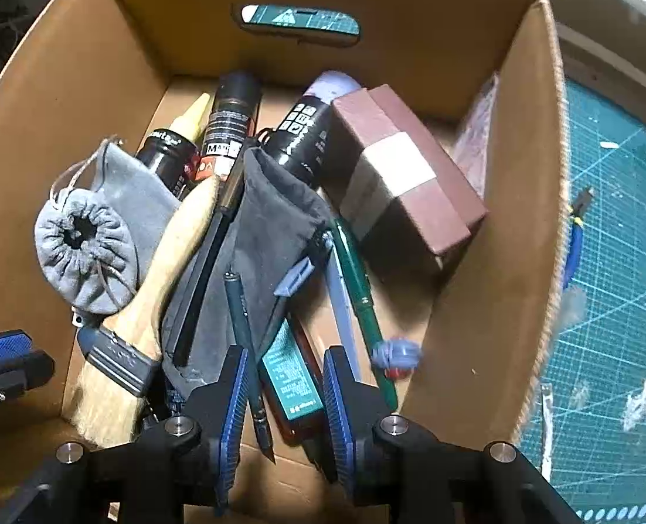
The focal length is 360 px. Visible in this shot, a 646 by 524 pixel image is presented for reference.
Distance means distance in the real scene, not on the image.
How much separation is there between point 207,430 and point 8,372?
0.110 m

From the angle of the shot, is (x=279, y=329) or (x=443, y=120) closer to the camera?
(x=279, y=329)

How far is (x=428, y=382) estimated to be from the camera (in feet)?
0.625

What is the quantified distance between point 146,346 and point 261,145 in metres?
0.149

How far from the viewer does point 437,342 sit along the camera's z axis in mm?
202

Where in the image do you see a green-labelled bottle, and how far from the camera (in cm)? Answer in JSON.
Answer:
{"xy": [292, 376], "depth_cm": 20.1}

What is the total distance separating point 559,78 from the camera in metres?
0.100

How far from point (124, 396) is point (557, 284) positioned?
0.725ft

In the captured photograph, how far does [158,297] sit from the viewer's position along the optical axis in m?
0.193

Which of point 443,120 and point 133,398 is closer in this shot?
point 133,398

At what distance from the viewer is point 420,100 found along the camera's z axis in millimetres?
246

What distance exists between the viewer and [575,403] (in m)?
0.224

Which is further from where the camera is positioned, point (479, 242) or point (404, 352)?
point (404, 352)

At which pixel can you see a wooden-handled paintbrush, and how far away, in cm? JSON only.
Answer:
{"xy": [169, 253], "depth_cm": 19.5}

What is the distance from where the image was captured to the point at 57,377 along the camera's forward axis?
0.758ft

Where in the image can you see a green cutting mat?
(638, 241)

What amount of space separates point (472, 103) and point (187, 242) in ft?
0.700

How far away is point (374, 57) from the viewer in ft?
0.705

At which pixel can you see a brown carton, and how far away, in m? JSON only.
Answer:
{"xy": [404, 182], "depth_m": 0.159}

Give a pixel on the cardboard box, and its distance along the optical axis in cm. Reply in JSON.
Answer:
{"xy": [544, 182], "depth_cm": 10.6}

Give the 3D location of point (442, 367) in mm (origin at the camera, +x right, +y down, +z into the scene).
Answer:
(63, 54, 175)

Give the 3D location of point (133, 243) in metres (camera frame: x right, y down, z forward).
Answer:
(-0.108, -0.011, 0.187)
